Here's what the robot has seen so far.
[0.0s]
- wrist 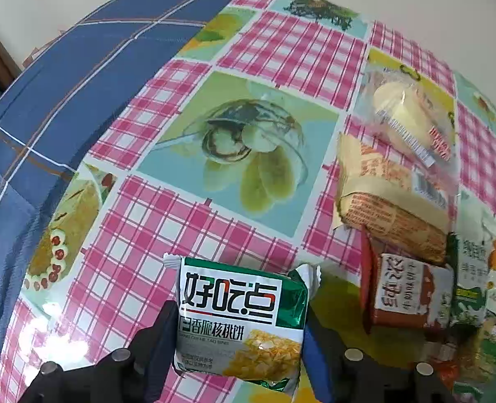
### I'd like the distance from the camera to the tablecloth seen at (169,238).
14.6 cm

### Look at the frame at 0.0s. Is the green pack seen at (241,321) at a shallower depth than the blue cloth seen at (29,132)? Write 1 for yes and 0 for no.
1

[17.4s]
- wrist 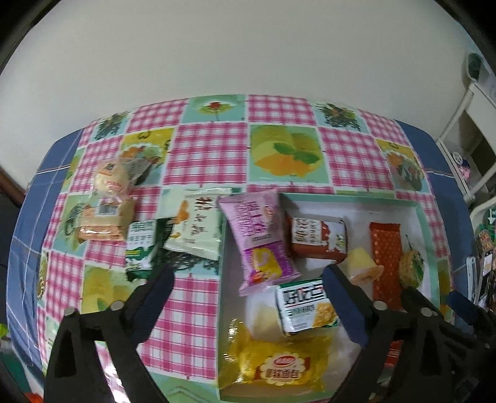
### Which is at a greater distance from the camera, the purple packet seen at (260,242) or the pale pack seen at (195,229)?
the pale pack

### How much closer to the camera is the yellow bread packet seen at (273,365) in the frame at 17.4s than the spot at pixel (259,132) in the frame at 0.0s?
5.7 cm

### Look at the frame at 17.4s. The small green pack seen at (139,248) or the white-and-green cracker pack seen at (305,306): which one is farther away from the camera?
the small green pack

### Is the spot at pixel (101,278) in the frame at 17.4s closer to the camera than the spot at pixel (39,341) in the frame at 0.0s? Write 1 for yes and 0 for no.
0

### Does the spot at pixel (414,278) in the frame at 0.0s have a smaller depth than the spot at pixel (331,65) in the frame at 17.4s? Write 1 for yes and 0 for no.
1

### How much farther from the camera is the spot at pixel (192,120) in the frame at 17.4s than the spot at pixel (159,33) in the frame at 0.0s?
6.2 cm

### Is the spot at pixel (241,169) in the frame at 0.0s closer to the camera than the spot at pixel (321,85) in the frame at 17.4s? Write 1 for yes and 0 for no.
1

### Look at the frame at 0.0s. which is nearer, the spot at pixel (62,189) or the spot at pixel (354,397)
the spot at pixel (354,397)

